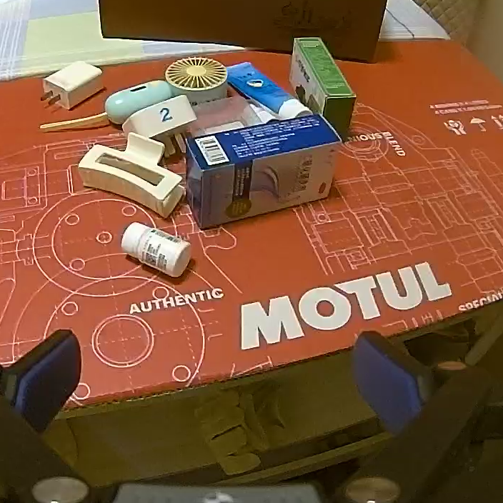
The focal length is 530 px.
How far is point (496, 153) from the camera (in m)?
0.52
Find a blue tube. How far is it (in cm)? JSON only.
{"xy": [246, 76], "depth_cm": 57.8}
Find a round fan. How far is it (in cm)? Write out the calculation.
Location: (202, 79)
Edge pixels: (166, 80), (226, 80)
Size in the image = 226 − 166 = 60 px
Actual size ≈ 5.9 cm
Distance from the camera = focal length × actual size ÷ size in the image = 530 × 5.9 ÷ 60 = 52.1 cm
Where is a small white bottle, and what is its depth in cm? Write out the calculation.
Location: (158, 250)
Edge pixels: (124, 233), (188, 262)
Size in the image = √((188 − 124)² + (262 − 233)²) = 70 px
Actual size ≈ 5.3 cm
Distance from the camera = focal length × actual size ÷ size in the image = 530 × 5.3 ÷ 70 = 40.1 cm
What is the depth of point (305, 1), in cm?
57.2
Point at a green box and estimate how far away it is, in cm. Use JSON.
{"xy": [317, 79], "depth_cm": 49.1}
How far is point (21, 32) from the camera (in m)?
0.64
